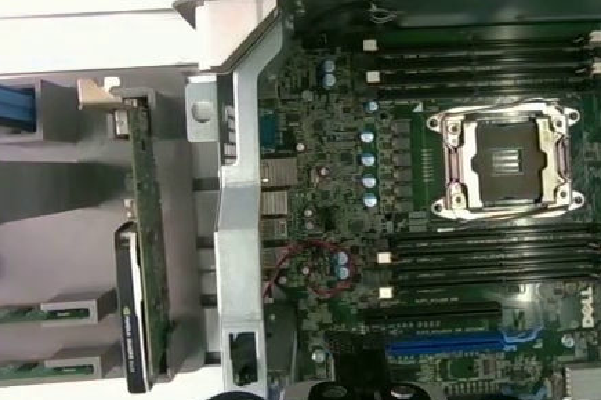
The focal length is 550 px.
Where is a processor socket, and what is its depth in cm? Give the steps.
Position in the image: (506, 160)
Opposite edges: (446, 163), (568, 157)
Apparent size = √((568 − 446)² + (163 − 157)²) = 122 px
Physical size ≈ 8.2 cm
Depth = focal length × physical size / apparent size = 550 × 8.2 / 122 = 37.0 cm
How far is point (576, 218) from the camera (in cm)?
35.9
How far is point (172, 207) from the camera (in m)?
0.368
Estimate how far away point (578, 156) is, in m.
0.360
